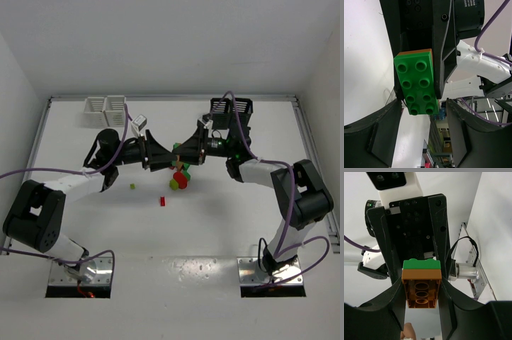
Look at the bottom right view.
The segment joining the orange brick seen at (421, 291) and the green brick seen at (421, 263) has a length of 25 millimeters.
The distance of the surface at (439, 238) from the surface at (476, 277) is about 433 millimeters.
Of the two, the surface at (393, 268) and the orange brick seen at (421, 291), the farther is the surface at (393, 268).
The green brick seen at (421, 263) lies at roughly 117 millimeters from the camera.
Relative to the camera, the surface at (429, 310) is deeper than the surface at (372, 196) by 763 millimeters.
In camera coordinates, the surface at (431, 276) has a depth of 108 millimeters.
